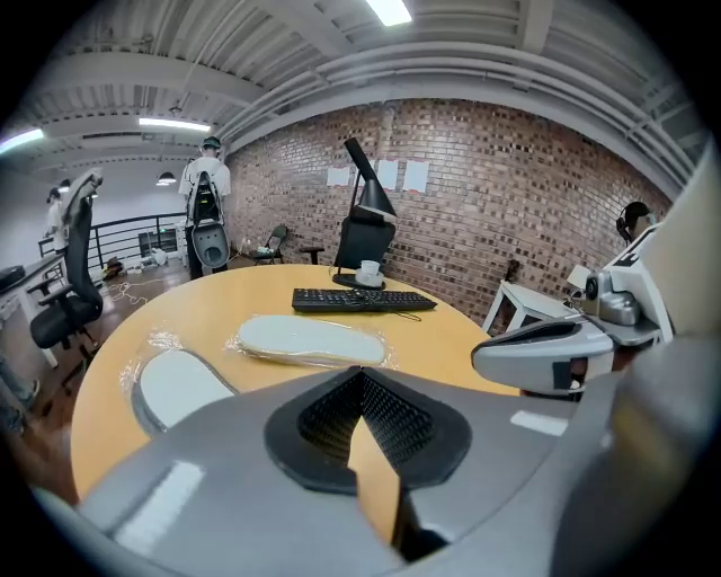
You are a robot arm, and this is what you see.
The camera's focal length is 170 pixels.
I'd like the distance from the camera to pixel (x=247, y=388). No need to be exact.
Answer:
0.2 m
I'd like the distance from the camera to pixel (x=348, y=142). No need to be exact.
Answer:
0.5 m
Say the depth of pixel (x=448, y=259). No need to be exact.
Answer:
1.5 m
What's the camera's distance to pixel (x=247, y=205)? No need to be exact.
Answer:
2.8 m
